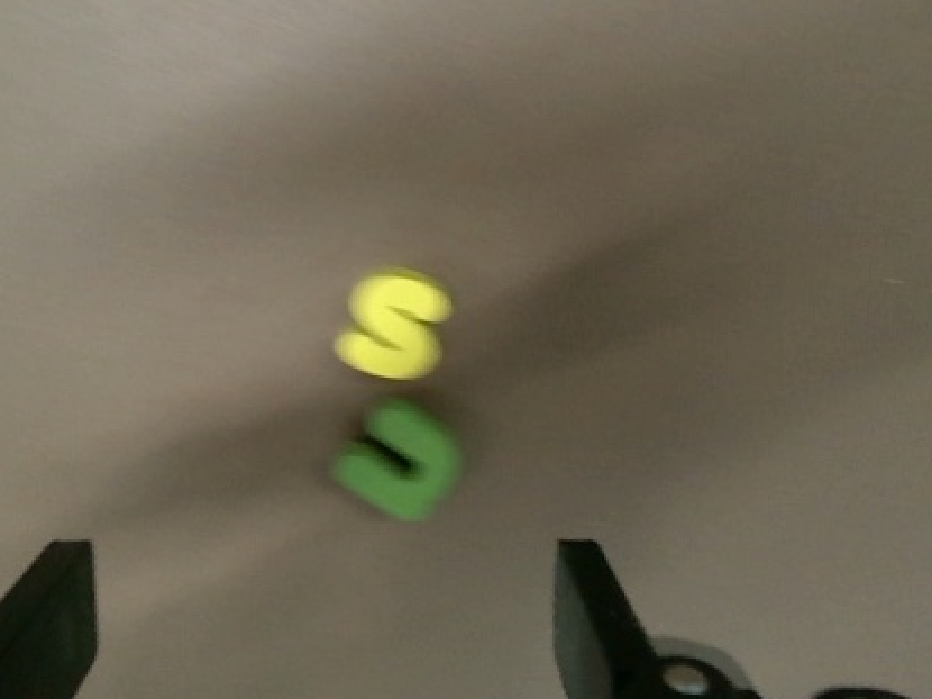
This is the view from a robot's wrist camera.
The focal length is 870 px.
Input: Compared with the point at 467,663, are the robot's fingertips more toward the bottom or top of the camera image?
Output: top
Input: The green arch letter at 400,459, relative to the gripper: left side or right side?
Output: right
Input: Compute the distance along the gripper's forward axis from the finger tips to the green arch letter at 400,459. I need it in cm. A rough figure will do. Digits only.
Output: 5
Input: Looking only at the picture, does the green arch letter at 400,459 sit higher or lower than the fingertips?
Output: higher
